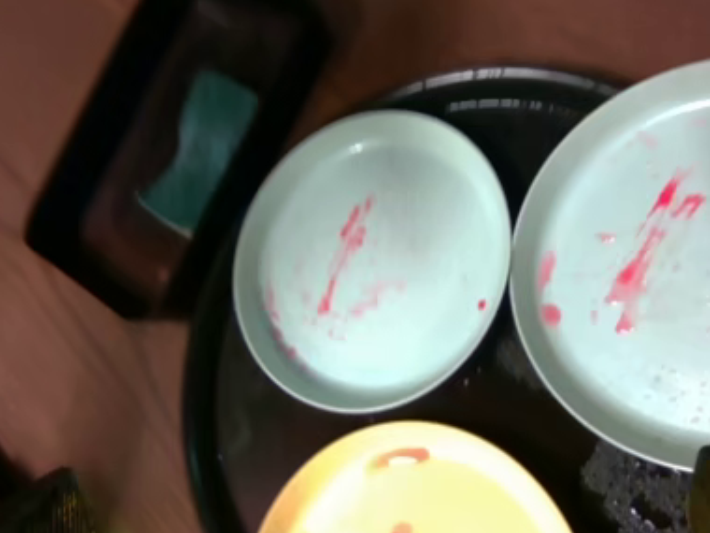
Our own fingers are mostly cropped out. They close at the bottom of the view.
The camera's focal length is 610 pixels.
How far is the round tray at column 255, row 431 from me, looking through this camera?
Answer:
39.4 centimetres.
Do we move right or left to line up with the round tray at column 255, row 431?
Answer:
Left.
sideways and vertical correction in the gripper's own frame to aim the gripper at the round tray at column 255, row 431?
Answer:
7.8 centimetres left, 17.8 centimetres down.
